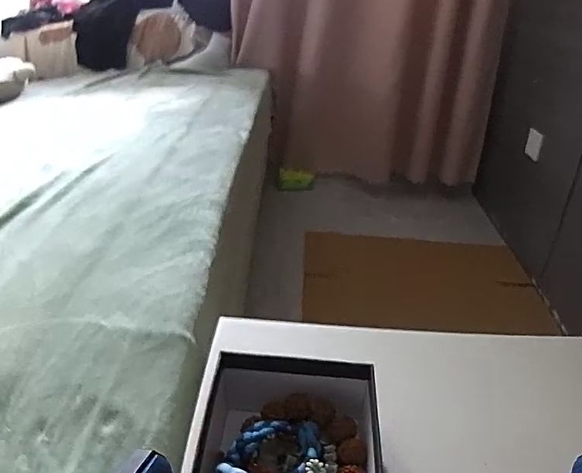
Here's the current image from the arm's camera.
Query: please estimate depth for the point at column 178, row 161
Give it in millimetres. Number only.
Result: 772
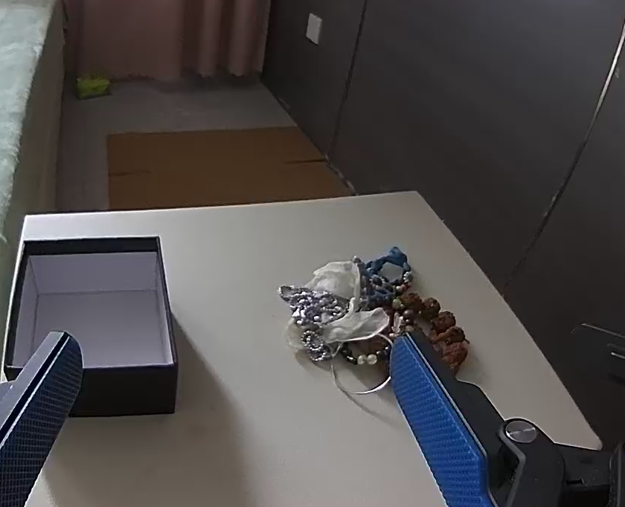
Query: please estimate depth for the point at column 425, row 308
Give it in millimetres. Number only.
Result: 379
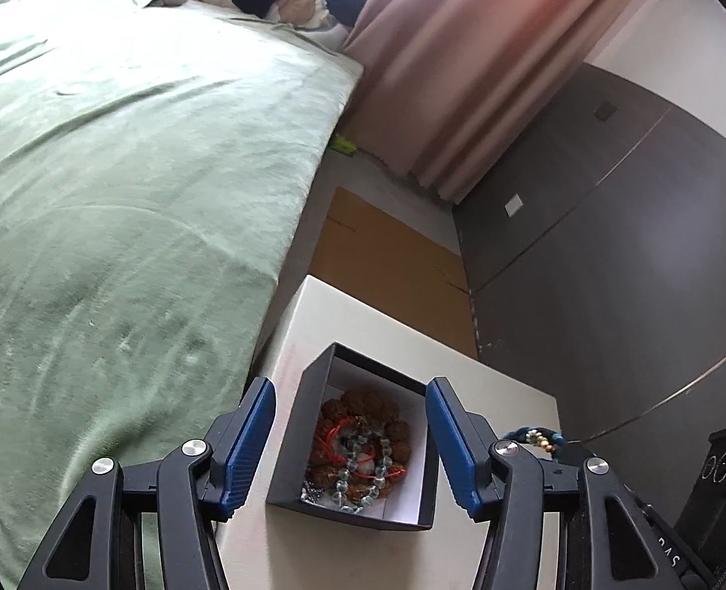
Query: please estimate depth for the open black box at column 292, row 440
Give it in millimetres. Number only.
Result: 199
